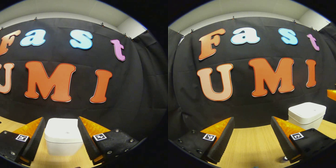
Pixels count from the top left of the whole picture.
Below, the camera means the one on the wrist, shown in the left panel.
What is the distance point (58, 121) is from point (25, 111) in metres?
0.328

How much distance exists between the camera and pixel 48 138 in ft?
0.617

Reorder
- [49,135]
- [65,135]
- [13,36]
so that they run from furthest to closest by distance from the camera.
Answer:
[13,36]
[65,135]
[49,135]

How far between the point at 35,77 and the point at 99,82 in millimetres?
458

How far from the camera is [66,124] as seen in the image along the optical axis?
0.335 meters

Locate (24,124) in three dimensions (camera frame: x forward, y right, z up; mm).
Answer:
(446, -525, -455)

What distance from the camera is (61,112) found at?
0.512m

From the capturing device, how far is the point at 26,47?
36.7 cm

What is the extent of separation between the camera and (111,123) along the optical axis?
62.4cm

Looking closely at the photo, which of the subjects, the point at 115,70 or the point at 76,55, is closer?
the point at 76,55

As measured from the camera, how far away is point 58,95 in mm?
474

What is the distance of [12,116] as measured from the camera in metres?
0.393

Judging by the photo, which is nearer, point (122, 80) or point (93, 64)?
point (93, 64)

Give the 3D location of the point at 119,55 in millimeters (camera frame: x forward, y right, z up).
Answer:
(633, 379, 302)

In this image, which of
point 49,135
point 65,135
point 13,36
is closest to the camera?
point 49,135

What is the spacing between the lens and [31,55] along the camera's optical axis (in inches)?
15.33

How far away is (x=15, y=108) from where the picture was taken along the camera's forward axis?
0.395 m

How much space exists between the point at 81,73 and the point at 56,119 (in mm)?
368

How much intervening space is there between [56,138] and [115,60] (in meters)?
0.733

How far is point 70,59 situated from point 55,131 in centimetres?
48.0

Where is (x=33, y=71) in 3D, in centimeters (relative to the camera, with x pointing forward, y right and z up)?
(39.6, -31.5, 9.9)

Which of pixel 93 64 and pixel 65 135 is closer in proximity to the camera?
pixel 65 135

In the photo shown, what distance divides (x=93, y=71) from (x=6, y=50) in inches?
29.28
